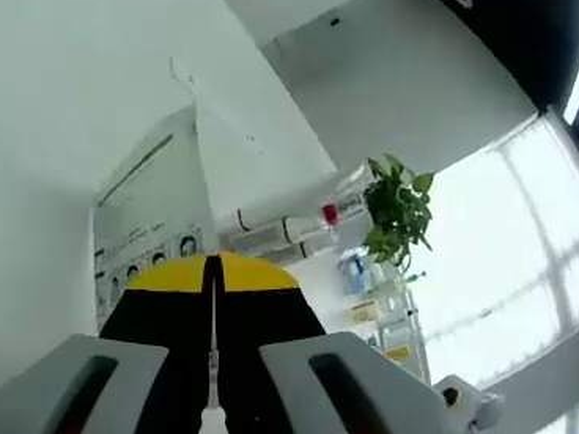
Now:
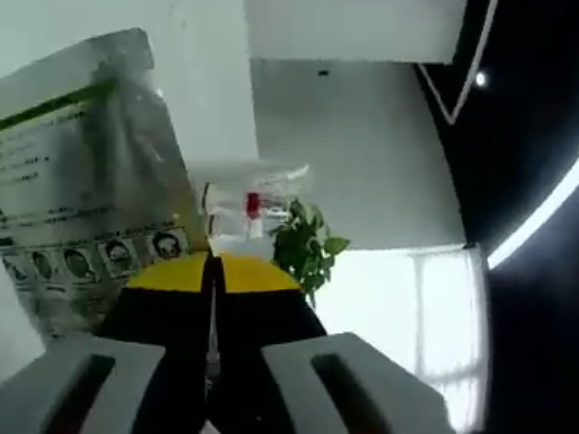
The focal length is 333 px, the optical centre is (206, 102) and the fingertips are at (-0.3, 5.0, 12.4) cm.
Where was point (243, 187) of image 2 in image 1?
[318, 206]
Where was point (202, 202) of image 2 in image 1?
[284, 236]
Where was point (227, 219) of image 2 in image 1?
[315, 240]
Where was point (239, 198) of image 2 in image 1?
[318, 218]
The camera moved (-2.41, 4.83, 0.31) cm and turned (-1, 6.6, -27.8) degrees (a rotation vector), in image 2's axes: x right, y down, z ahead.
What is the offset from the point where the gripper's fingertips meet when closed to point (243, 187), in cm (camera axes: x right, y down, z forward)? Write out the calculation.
Same point in image 1: (318, 206)
Lens distortion: too large to triangulate
Depth ≈ 32.3 cm
Right of the camera ≈ 3.7 cm
Down from the camera ≈ 8.5 cm
Offset = (right, down, depth) - fingertips = (3.7, 8.5, 32.3) - (-0.3, 5.0, 12.4) = (4.0, 3.5, 19.9) cm
Between the fingers? no
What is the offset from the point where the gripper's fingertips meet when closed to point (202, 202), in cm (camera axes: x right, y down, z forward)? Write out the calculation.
Same point in image 1: (284, 236)
Lens distortion: too large to triangulate
Depth ≈ 31.6 cm
Right of the camera ≈ -0.4 cm
Down from the camera ≈ 9.7 cm
Offset = (right, down, depth) - fingertips = (-0.4, 9.7, 31.6) - (-0.3, 5.0, 12.4) = (-0.1, 4.7, 19.2) cm
Between the fingers? no
